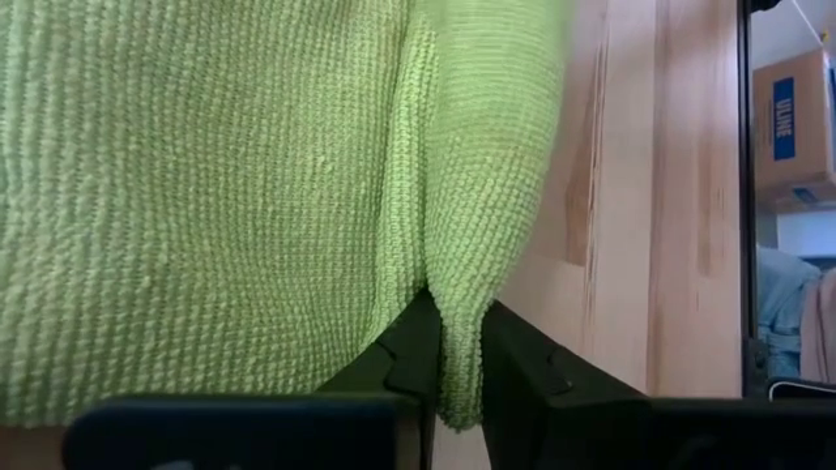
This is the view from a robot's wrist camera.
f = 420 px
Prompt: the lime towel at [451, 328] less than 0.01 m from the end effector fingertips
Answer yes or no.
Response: No.

